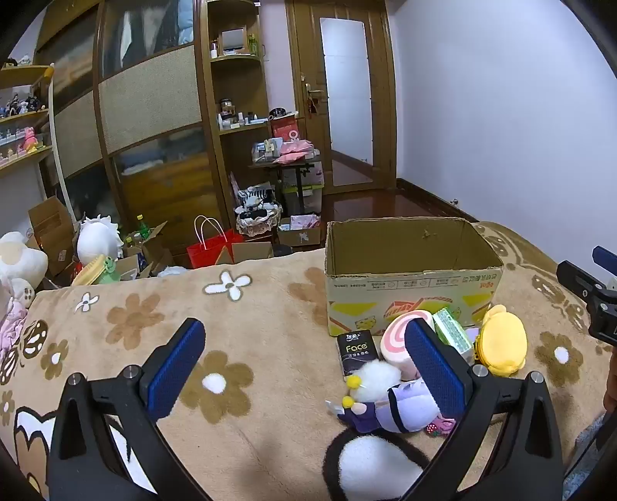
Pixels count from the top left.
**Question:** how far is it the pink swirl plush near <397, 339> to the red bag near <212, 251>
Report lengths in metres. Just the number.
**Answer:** 0.79

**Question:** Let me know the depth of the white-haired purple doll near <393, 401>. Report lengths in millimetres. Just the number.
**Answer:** 164

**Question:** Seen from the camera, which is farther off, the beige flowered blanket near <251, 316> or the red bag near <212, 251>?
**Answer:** red bag

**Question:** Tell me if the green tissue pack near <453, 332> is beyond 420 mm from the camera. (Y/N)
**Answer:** N.

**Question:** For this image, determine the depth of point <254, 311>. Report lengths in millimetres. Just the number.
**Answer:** 378

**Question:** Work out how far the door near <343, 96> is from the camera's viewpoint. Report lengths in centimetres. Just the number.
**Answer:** 170

